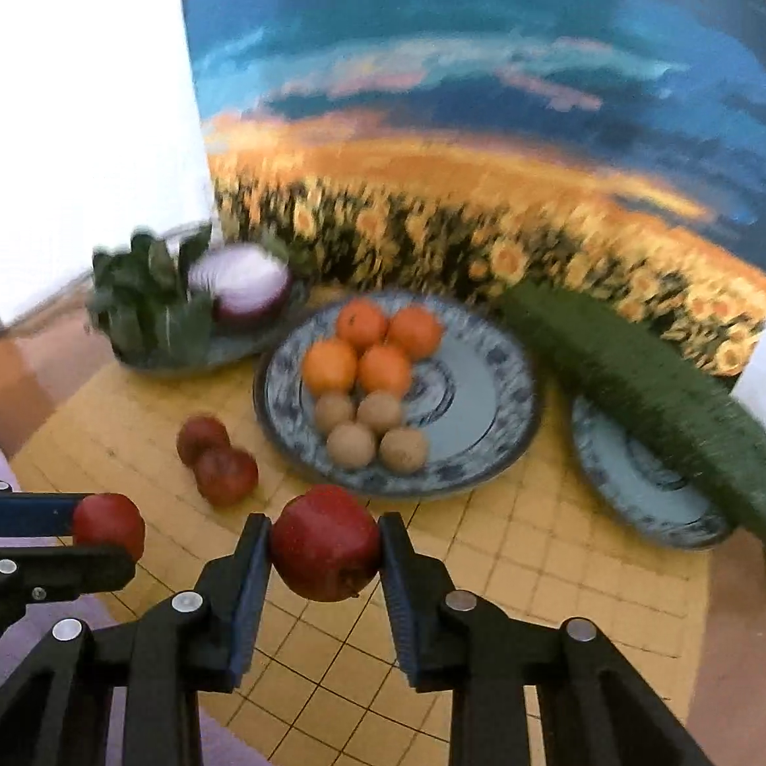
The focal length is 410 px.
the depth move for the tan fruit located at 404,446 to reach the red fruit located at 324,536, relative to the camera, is closer
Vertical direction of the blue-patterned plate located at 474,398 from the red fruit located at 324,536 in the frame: up
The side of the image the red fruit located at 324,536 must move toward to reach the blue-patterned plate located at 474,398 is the right.
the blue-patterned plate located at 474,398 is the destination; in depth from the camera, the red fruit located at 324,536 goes farther
